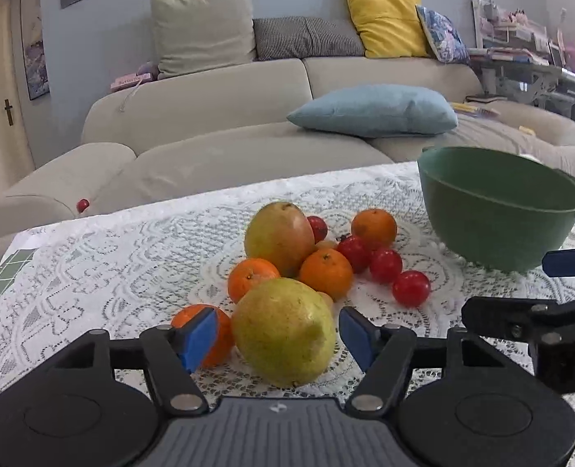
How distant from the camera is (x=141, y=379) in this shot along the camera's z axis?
183 mm

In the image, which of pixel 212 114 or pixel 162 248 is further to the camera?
pixel 212 114

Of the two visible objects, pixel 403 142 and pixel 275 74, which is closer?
pixel 403 142

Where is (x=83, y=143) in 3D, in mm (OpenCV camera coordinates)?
(-861, -388, 1054)

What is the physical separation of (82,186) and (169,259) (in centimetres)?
55.1

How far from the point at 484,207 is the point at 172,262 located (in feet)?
1.040

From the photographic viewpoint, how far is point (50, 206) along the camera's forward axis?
563 mm

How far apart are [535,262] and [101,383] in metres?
0.319

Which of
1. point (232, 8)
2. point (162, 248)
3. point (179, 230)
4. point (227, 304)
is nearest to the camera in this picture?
point (227, 304)

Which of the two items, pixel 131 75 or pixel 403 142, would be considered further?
pixel 131 75

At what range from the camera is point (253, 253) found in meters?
0.266

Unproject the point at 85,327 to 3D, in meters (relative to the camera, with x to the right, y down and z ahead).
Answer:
(-0.195, 0.090, 0.240)

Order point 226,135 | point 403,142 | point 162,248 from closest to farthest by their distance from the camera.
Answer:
point 162,248, point 403,142, point 226,135

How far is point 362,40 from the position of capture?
119.0cm

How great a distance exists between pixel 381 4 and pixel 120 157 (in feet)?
4.374

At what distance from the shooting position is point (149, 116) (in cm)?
108.2

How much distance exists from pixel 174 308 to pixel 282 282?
13.2 centimetres

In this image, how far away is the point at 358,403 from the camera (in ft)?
0.194

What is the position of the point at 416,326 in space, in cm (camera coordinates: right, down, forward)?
(9.9, 7.0, 21.3)

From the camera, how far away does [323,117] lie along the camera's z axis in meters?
0.760

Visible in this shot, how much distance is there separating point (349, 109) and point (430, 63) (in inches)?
35.07

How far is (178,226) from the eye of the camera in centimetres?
41.3

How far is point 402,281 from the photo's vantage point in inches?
8.86
